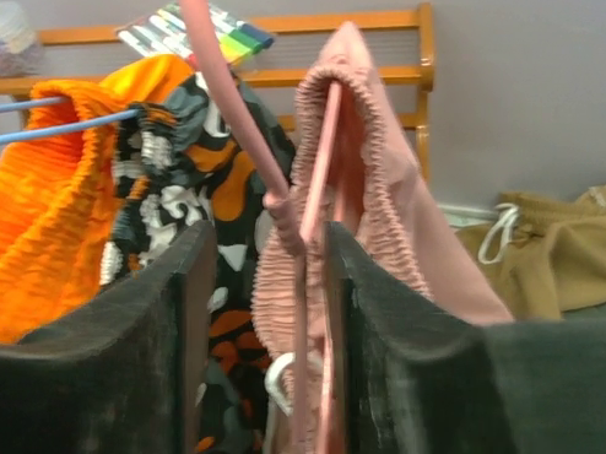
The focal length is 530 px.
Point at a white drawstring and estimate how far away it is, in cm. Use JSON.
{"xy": [509, 210], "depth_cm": 62.7}
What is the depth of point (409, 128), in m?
0.60
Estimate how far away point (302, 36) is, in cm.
53.5
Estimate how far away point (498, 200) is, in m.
0.68
